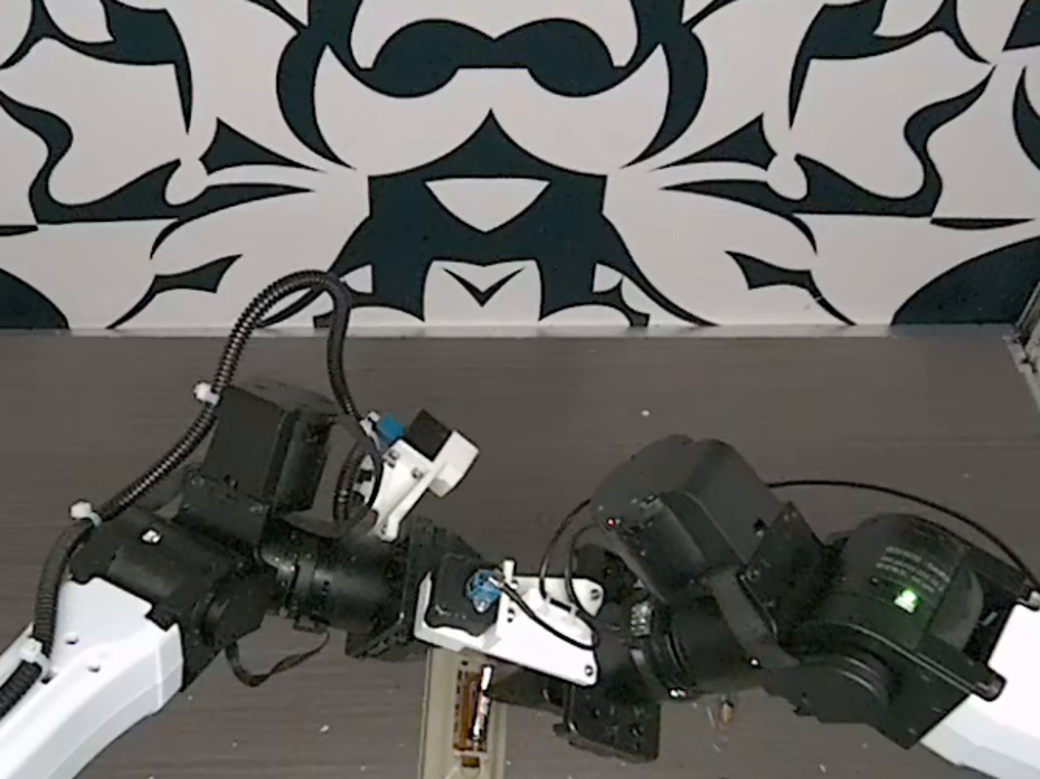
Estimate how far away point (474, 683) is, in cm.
67.9
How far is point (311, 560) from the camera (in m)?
0.650
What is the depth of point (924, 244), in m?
1.196
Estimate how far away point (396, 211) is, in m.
1.163
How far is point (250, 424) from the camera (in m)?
0.608
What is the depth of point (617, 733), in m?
0.588
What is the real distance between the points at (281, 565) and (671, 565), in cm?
22.9
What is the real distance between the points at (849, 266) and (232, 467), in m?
0.837
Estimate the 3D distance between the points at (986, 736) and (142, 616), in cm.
35.8
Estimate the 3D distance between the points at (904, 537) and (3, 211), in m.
0.960
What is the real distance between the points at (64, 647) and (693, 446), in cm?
29.0
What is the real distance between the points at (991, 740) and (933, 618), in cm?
5.0
